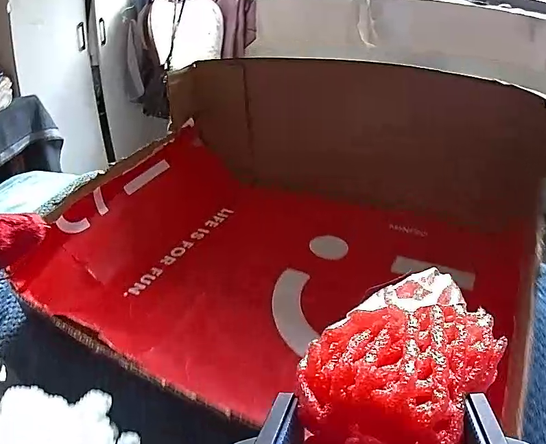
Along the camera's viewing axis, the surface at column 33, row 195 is 0.550 metres out.
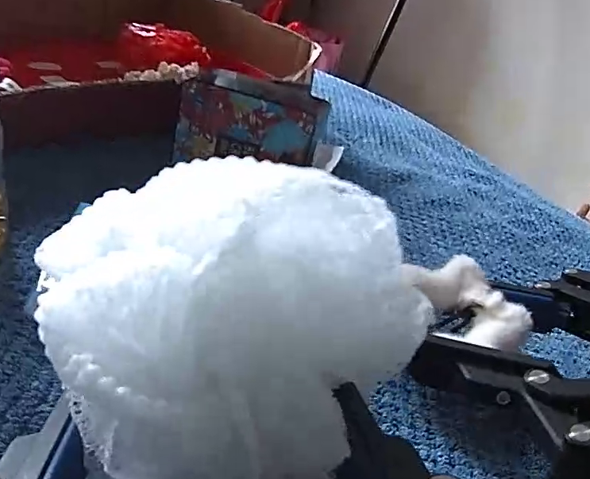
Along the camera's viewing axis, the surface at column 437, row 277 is 0.190 metres out.
